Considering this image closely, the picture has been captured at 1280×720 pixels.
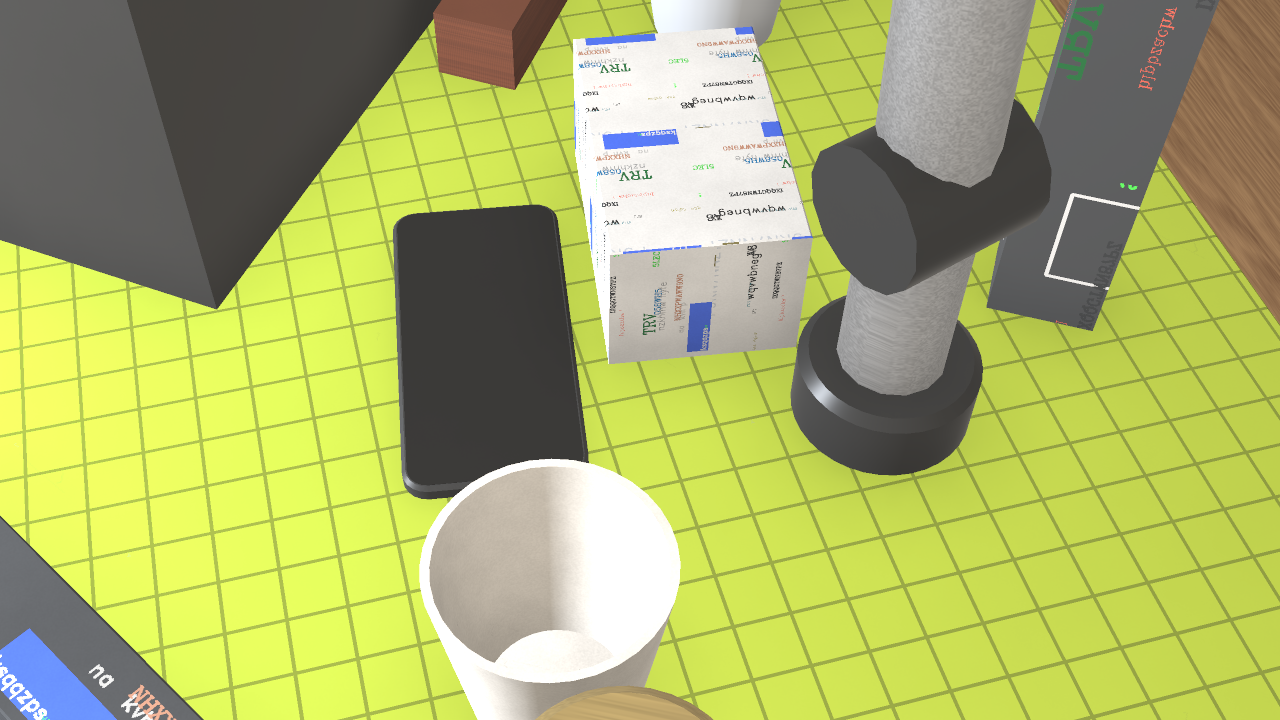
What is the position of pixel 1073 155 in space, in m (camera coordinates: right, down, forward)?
(0.164, -0.077, 0.581)

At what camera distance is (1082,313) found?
0.641 meters

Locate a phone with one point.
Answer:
[483,346]

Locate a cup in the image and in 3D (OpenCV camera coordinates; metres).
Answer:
[548, 584], at (-0.032, 0.078, 0.531)

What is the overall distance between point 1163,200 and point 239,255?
41.1 cm

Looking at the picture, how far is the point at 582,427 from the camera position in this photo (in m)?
0.602

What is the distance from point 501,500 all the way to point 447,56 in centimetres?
31.0

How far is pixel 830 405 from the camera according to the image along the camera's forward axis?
580 mm

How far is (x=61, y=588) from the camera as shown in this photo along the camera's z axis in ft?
1.713

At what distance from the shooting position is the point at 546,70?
2.453 feet

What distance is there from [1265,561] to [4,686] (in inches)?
17.68

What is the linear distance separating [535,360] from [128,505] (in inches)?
6.53

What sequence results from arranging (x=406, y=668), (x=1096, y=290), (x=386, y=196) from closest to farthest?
1. (x=406, y=668)
2. (x=1096, y=290)
3. (x=386, y=196)

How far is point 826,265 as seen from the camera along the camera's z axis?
66.9 centimetres

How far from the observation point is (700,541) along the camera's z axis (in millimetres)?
578

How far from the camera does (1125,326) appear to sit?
65.1cm

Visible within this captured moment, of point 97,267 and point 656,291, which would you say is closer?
point 656,291

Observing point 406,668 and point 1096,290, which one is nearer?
point 406,668

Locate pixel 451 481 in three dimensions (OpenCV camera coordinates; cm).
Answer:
(-7.1, 4.6, 58.3)
